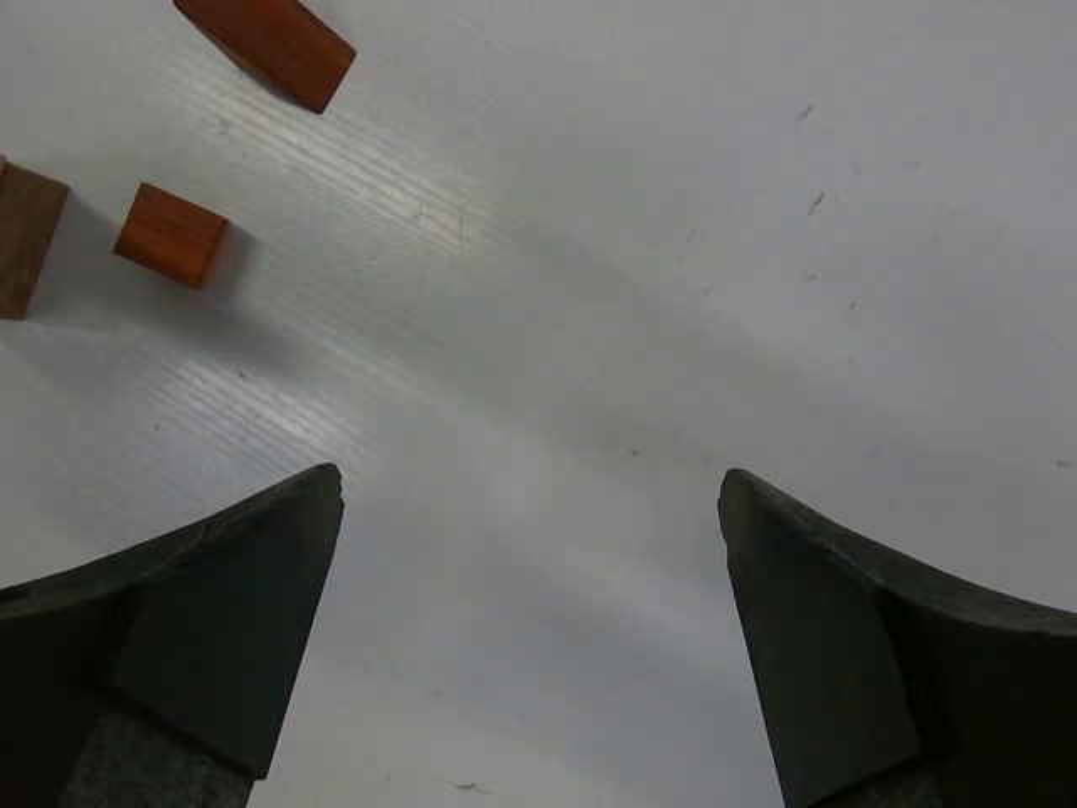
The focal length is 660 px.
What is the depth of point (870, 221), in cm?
26.3
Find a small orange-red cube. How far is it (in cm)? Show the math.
Position in the image: (170, 234)
Opposite edges: (127, 217), (214, 255)
Apparent span = √((214 - 127)² + (255 - 217)²) = 95 px
Physical span ≈ 3.7 cm
Distance = focal length · physical span / apparent span = 660 · 3.7 / 95 = 25.7 cm
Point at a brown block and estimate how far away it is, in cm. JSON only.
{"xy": [26, 236], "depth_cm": 25.6}
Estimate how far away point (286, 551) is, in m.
0.121
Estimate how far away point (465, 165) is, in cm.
26.5
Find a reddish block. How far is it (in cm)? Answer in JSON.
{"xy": [266, 46], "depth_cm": 24.4}
